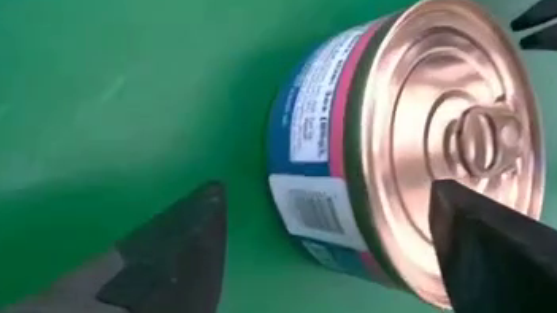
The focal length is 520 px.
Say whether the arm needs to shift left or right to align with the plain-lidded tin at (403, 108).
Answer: Right
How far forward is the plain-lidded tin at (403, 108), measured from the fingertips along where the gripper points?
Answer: ~0.021 m
